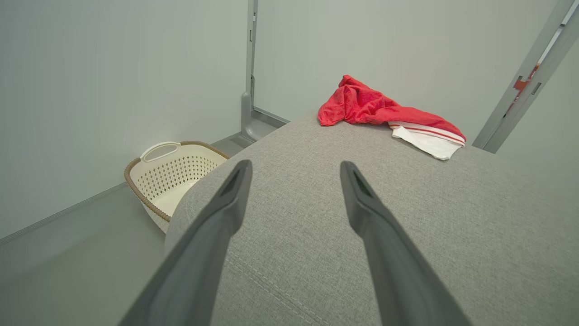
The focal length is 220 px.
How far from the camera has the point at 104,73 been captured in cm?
46.2

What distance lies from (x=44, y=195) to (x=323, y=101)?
2.976 ft

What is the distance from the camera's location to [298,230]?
0.240 meters

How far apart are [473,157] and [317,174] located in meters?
0.313

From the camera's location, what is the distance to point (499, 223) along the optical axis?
10.29 inches

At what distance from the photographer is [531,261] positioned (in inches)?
8.76

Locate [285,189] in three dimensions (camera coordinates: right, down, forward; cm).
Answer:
(-0.4, 4.4, 28.2)

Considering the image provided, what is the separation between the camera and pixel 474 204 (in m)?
0.284

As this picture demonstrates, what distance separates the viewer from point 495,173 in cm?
35.6

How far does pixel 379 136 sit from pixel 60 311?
2.411 feet

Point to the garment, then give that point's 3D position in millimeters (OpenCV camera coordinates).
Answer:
(379, 111), at (188, -91, 455)

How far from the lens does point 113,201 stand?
0.654m

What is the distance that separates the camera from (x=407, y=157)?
36.4cm

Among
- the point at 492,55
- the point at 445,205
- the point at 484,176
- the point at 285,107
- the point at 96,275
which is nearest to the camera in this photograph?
the point at 445,205

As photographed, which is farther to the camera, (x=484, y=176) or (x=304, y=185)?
(x=484, y=176)

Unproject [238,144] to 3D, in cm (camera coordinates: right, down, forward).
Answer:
(-22.6, -4.8, 98.5)

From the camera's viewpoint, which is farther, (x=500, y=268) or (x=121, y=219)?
(x=121, y=219)

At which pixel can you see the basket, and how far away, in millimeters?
(169, 174), 690 millimeters

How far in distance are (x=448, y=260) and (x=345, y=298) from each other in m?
0.117
